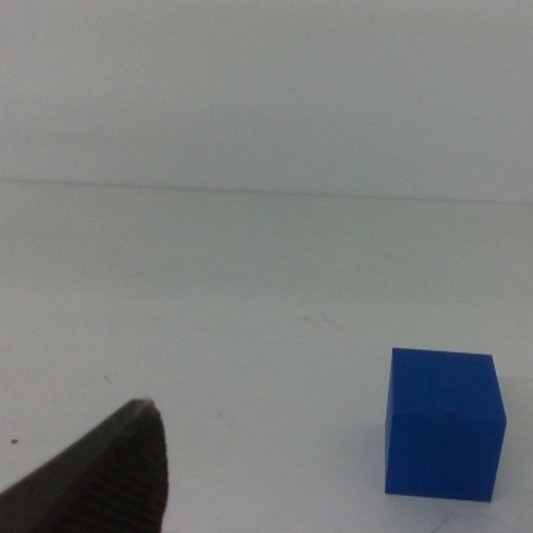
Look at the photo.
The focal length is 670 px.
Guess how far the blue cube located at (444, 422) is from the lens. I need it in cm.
28.6

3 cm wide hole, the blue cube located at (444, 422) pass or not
No

